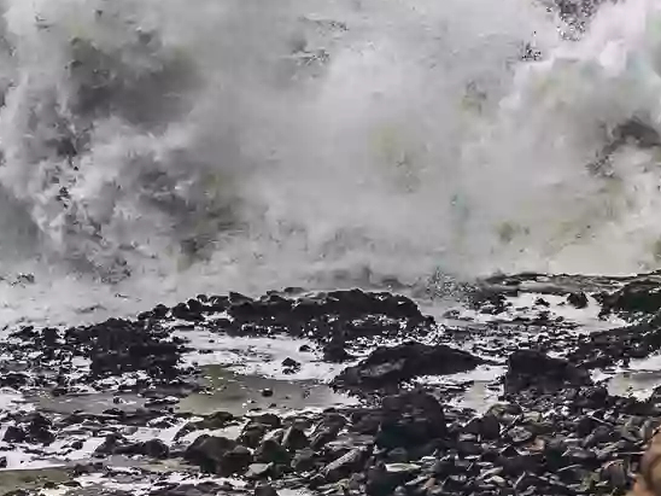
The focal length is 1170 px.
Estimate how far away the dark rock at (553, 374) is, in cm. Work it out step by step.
Opposite edges: (504, 376), (591, 375)
Real size ≈ 34.1 cm
Size in pixels = √((591 - 504)² + (376 - 375)²) = 87 px
Distance from the camera = focal length · real size / size in pixels = 1170 · 34.1 / 87 = 458.6 cm
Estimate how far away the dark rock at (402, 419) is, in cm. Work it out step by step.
Opposite edges: (357, 426), (443, 409)
Real size ≈ 27.9 cm
Size in pixels = √((443 - 357)² + (426 - 409)²) = 88 px
Distance from the camera = focal length · real size / size in pixels = 1170 · 27.9 / 88 = 370.9 cm
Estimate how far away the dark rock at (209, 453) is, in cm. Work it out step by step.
Opposite edges: (184, 450), (224, 470)
Real size ≈ 14.5 cm
Size in pixels = √((224 - 184)² + (470 - 450)²) = 45 px
Distance from the camera = focal length · real size / size in pixels = 1170 · 14.5 / 45 = 377.0 cm
